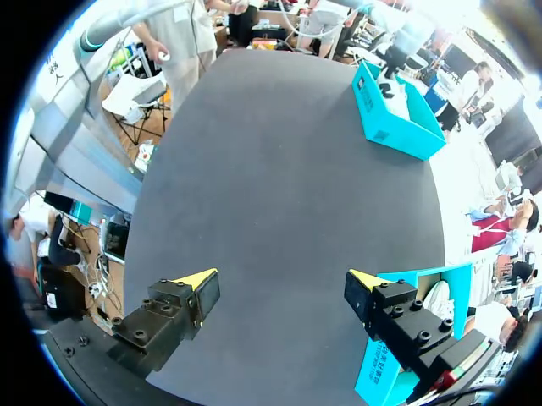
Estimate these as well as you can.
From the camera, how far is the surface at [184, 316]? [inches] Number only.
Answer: 2.4
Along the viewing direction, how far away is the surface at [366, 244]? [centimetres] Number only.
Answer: 39.9
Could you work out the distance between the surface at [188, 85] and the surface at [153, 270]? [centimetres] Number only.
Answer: 102.6
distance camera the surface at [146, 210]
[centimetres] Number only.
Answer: 36.4
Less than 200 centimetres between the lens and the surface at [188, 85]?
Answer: yes
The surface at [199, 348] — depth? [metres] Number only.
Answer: 0.282
